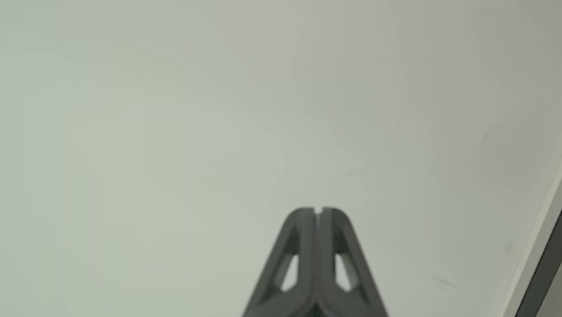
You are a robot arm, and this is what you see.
If you stretched a string from the spot at (x=426, y=48) straight to the spot at (x=35, y=188), how long would it be?
about 55.8 centimeters

The spot at (x=461, y=68) or the spot at (x=19, y=282), farther from camera?
the spot at (x=19, y=282)

Is the spot at (x=426, y=48) nearer to the point the photo was taken from than the spot at (x=546, y=214)? (Y/N)
Y

